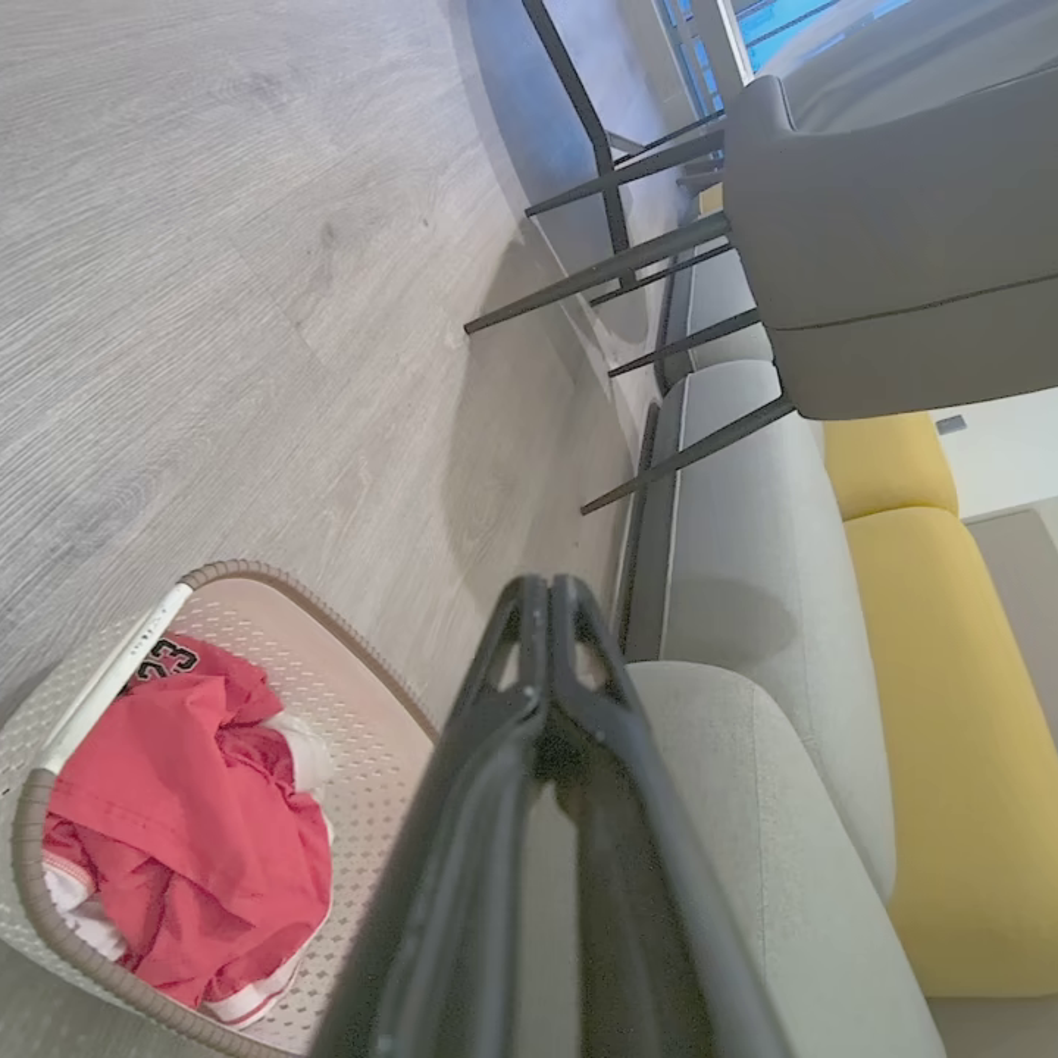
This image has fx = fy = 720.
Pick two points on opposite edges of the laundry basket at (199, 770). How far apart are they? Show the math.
True span ≈ 23.4 cm
Edge pixels: (96, 995), (288, 579)
Span in the image = √((288 − 96)² + (995 − 579)²) = 458 px
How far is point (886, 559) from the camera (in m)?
1.967
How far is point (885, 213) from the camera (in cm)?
88.1
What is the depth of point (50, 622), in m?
0.465
